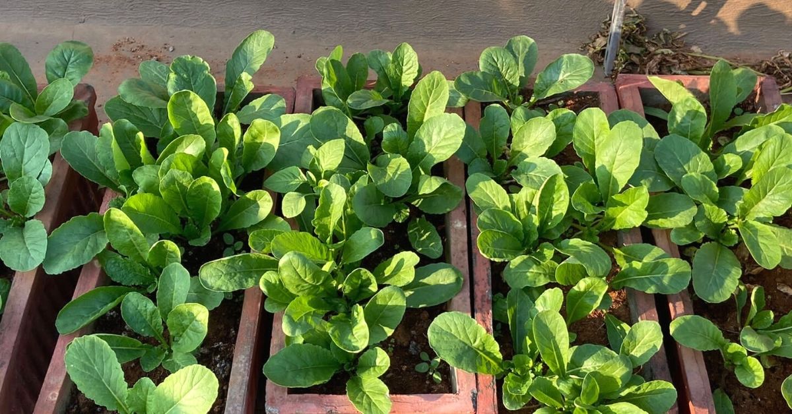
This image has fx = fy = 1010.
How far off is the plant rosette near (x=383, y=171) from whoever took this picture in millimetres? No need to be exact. 1139
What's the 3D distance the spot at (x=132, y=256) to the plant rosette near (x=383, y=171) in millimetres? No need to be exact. 293
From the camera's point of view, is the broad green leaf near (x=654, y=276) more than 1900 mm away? No.
